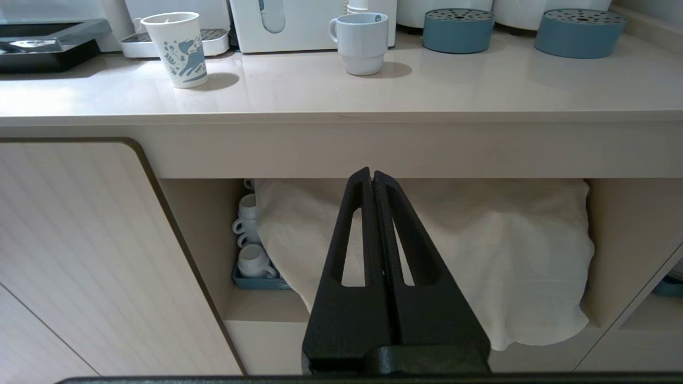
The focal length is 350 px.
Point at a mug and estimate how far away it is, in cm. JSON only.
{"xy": [254, 267], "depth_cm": 80.4}
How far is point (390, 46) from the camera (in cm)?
63.7
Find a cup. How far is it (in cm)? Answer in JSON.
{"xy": [359, 30], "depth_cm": 48.8}
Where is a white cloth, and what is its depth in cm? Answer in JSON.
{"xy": [506, 225], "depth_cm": 69.4}
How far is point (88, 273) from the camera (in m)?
0.662
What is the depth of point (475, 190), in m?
0.754
